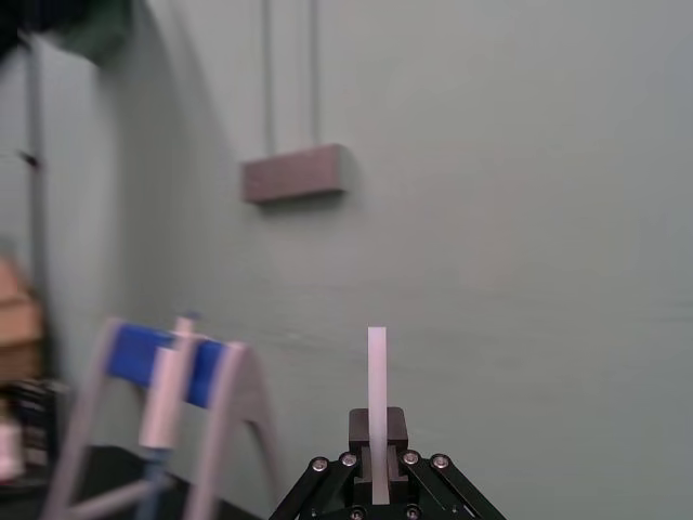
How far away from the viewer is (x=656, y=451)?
1.772 feet

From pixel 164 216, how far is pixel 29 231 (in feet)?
3.498

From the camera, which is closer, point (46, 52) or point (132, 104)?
point (132, 104)

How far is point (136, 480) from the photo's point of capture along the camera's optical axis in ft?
2.267

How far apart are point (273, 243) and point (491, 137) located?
498 mm

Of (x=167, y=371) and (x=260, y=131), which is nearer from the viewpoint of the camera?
(x=167, y=371)

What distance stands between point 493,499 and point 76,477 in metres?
0.604

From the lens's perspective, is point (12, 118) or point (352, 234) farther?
point (12, 118)

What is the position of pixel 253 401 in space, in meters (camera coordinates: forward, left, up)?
(0.450, 0.102, -0.142)

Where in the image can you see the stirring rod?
(376,391)

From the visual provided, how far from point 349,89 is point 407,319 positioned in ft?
1.451

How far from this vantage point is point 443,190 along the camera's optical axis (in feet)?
2.294

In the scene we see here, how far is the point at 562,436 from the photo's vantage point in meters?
0.604

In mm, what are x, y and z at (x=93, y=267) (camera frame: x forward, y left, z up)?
(1444, 877, 0)

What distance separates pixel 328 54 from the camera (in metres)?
0.828

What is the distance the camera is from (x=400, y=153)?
0.743 metres

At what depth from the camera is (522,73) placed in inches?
24.46

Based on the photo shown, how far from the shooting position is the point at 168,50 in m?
1.146
